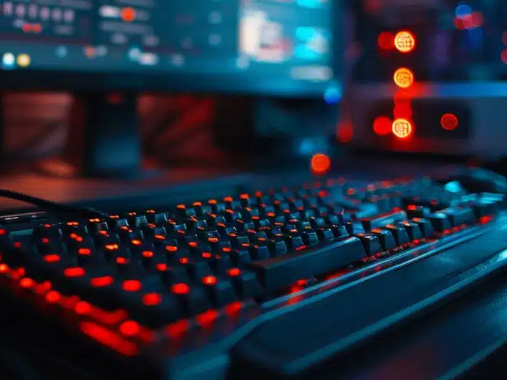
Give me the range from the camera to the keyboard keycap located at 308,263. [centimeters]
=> 48.3
